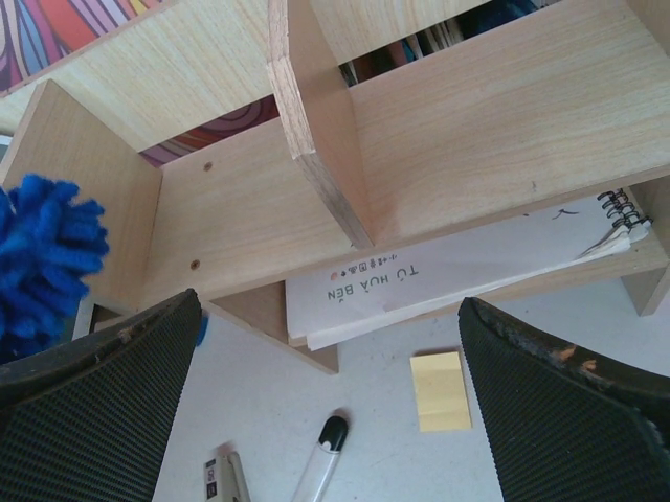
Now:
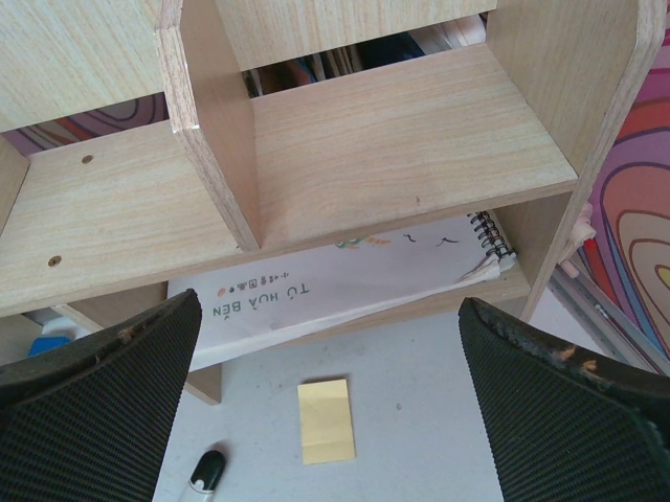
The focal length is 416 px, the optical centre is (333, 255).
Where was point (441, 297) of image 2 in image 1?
[559, 273]
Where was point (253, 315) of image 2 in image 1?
[366, 297]
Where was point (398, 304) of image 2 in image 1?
[512, 283]
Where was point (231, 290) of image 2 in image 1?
[343, 273]
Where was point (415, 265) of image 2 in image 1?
[529, 240]
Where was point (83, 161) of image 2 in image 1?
[205, 169]
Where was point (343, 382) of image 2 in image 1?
[455, 354]
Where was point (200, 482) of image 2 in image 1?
[327, 443]
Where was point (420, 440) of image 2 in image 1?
hidden
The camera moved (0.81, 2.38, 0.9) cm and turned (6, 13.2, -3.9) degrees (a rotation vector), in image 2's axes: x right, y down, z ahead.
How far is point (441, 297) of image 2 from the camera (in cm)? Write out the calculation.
In image 1: (559, 273)
Lens distortion: small
Corrected for the turn = (559, 273) rotated by (-6, -13.2, 3.9) degrees = (446, 325)
Disparity in y = 325 - 297 = 28 px
Pixels from centre = 325 - 255 = 70 px
Depth = (focal length * move down - pixels from centre * move ahead) / disparity = (416 * 2.38 - 70 * 0.9) / 28 = (990.08 - 63) / 28 = 927.08 / 28 = 33.1 cm
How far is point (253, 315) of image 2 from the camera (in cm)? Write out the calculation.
In image 1: (366, 297)
Lens distortion: small
Corrected for the turn = (366, 297) rotated by (-6, -13.2, 3.9) degrees = (265, 341)
Disparity in y = 341 - 315 = 26 px
Pixels from centre = 341 - 255 = 86 px
Depth = (focal length * move down - pixels from centre * move ahead) / disparity = (416 * 2.38 - 86 * 0.9) / 26 = (990.08 - 77.4) / 26 = 912.68 / 26 = 35.1 cm
